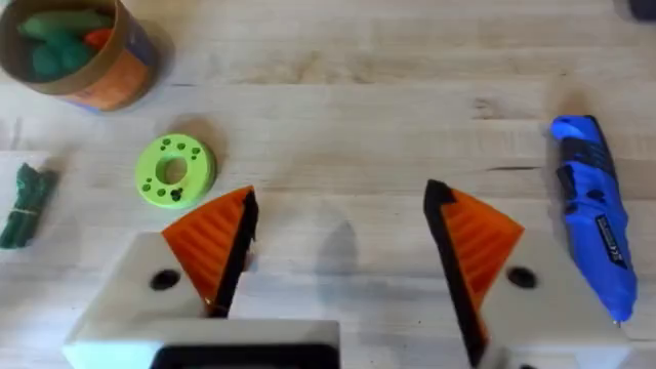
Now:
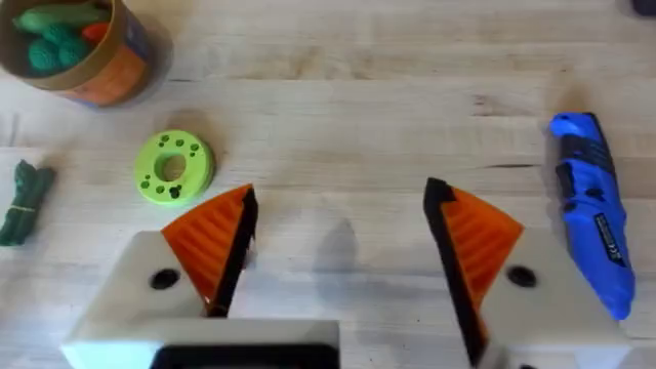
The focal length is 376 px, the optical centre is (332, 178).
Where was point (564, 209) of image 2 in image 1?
[565, 211]
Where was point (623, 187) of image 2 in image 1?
[624, 189]
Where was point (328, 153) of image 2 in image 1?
[329, 156]
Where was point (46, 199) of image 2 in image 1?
[48, 202]
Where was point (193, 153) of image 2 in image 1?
[194, 156]
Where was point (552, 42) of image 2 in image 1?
[552, 46]
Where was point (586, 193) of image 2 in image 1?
[587, 195]
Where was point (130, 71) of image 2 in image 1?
[132, 76]
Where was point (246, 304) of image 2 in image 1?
[247, 305]
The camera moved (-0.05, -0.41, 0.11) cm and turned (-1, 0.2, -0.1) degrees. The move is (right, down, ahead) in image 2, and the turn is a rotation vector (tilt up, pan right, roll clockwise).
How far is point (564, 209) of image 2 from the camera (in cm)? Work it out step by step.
Same point in image 1: (565, 211)
Lens distortion: small
With the camera's turn undone = (565, 211) rotated by (1, -0.2, 0.1) degrees = (563, 205)
Shift in y = 205 − 209 = -4 px, too small to triangulate
Depth by eye ≈ 38.9 cm
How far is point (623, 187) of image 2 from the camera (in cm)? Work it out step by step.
Same point in image 1: (624, 189)
Lens distortion: small
With the camera's turn undone = (624, 189) rotated by (1, -0.2, 0.1) degrees = (622, 183)
Shift in y = 183 − 187 = -4 px, too small to triangulate
Depth by eye ≈ 40.7 cm
